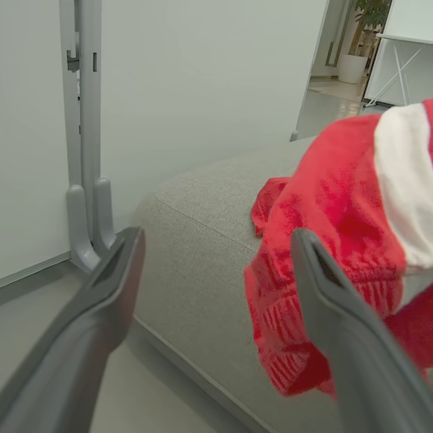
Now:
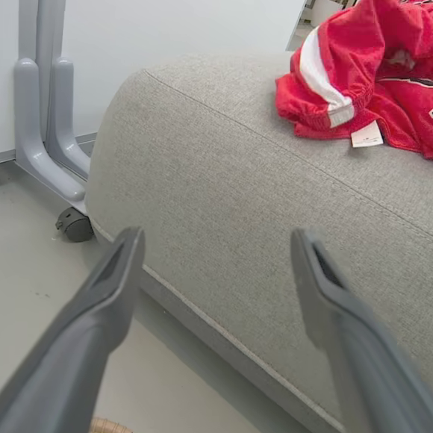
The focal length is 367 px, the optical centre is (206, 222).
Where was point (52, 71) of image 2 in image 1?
[94, 189]
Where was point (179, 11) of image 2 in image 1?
[191, 122]
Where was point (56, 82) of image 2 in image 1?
[98, 197]
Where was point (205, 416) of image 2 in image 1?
out of view
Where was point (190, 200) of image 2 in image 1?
[188, 290]
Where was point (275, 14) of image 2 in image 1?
[280, 100]
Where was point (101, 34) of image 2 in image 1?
[129, 154]
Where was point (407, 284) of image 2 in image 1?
hidden
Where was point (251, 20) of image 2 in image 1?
[257, 111]
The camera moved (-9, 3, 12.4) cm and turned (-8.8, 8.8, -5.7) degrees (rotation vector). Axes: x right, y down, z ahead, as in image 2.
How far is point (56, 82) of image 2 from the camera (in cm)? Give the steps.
Match in image 1: (98, 197)
Lens distortion: small
Corrected for the turn = (98, 197) rotated by (8.8, -8.8, 5.7) degrees = (36, 121)
Disparity in y = 121 - 82 = 39 px
Pixels from centre = 121 - 222 = -101 px
Depth = (focal length * move down - pixels from centre * move ahead) / disparity = (367 * 3 - (-101) * 12.4) / 39 = (1101 - (-1252.4)) / 39 = 2353.4 / 39 = 60.3 cm
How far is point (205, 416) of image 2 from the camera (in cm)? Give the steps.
Match in image 1: out of view, so can't triangulate
Depth ~ 43.4 cm
